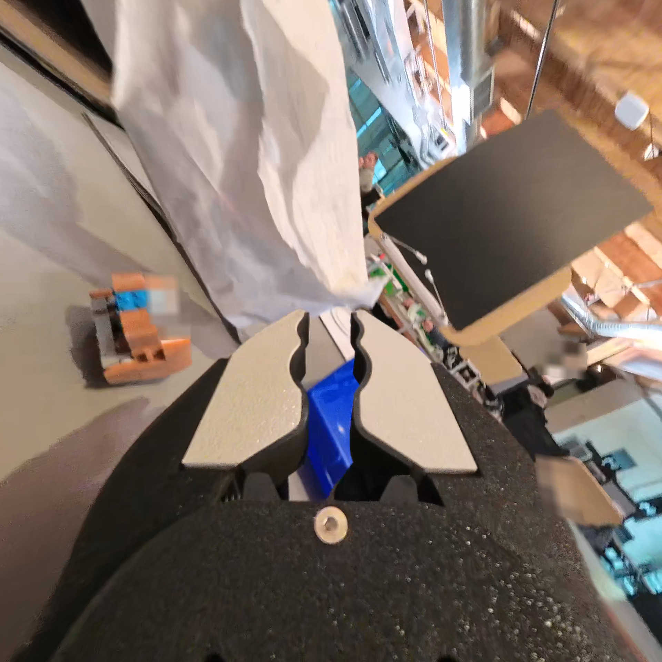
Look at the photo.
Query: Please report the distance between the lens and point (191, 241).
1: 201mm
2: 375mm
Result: 1
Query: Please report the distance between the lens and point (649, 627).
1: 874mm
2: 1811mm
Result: 2
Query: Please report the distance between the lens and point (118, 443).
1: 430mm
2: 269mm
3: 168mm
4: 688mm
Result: 3
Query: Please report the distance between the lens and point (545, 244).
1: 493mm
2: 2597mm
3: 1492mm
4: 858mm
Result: 1
